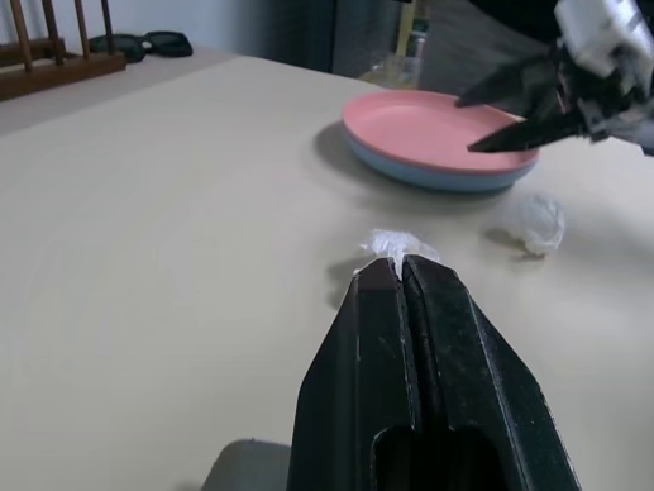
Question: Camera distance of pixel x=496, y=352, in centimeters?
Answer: In this image, the depth of pixel x=496, y=352 is roughly 6.8 cm.

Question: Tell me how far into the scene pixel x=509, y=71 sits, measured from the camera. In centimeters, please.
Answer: The camera sees pixel x=509, y=71 at a depth of 36.9 cm.

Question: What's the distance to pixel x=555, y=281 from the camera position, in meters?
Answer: Measured from the camera, pixel x=555, y=281 is 0.344 m away.

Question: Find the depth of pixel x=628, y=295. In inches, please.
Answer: The estimated depth of pixel x=628, y=295 from the camera is 13.3 in.

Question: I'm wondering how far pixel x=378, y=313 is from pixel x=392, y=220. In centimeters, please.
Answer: In the real scene, pixel x=392, y=220 and pixel x=378, y=313 are separated by 32.1 cm, point to point.

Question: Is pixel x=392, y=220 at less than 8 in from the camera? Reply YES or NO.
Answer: NO

